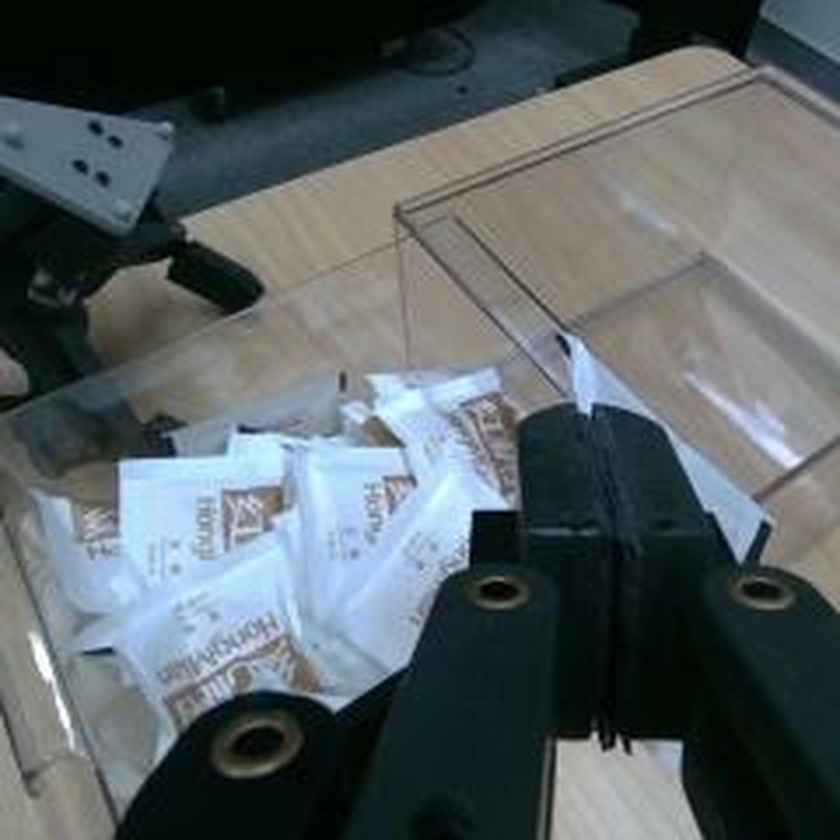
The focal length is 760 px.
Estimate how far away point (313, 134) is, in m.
1.494
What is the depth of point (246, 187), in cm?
139.0
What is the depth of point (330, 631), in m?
0.223
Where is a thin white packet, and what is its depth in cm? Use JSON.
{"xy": [386, 600], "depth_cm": 22.9}
